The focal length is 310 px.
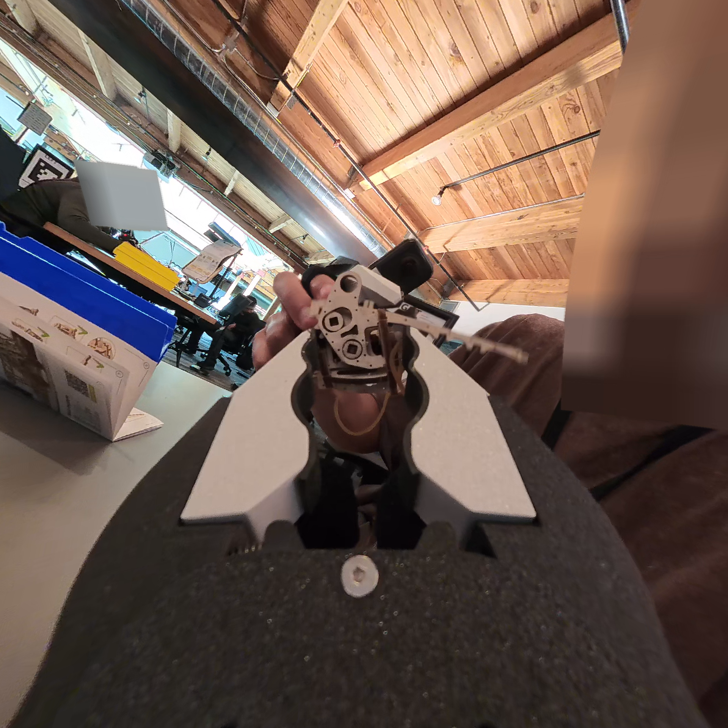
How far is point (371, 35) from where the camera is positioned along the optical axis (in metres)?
2.598

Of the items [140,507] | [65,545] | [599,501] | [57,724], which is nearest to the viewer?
[57,724]

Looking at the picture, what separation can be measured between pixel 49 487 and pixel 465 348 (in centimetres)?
47.9

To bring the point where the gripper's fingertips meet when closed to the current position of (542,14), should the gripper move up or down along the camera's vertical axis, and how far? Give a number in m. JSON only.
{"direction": "up", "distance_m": 2.209}

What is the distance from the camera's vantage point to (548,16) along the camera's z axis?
1.936 metres

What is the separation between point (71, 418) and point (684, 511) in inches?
21.71

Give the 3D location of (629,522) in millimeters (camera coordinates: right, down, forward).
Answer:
(242, 144, 279)

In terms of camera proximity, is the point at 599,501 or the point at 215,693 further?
the point at 599,501

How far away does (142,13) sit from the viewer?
2718 millimetres

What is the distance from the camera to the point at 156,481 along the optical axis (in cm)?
6.9

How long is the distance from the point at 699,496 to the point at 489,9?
3.127 meters

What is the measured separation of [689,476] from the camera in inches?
10.51

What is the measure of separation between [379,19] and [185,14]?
217.6cm

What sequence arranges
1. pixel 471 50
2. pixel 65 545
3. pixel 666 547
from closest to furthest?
pixel 65 545 → pixel 666 547 → pixel 471 50

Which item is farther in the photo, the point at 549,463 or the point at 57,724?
the point at 549,463

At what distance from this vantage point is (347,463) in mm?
480

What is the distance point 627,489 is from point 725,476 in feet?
0.221

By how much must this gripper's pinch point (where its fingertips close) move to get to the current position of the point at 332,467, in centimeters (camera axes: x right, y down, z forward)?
(-4.5, 16.4, 28.9)

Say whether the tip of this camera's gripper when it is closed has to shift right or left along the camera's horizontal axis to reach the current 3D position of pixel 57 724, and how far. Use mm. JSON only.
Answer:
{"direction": "left", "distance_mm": 37}

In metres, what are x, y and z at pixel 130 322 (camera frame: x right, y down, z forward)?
(-0.327, -0.058, 0.428)

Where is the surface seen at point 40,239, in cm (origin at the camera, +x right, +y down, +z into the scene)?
(-152.7, -58.6, 144.2)

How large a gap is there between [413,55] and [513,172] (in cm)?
135.3

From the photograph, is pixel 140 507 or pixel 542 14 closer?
pixel 140 507

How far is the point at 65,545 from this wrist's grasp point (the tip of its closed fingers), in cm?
21.1

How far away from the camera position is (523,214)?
3.314 m

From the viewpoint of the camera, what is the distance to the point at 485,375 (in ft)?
1.512

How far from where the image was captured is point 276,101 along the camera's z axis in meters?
3.379
